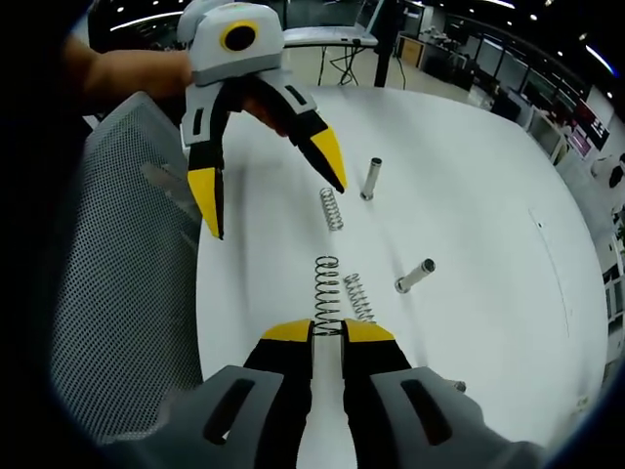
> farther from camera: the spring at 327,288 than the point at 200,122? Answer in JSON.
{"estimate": true}
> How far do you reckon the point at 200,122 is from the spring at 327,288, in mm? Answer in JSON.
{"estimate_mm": 179}
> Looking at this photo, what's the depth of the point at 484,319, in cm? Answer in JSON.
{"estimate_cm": 16.5}
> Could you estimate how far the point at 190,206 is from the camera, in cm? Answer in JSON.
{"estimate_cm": 24.9}
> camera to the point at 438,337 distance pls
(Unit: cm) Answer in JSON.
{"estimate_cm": 16.1}
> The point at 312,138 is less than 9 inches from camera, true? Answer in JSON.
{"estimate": true}
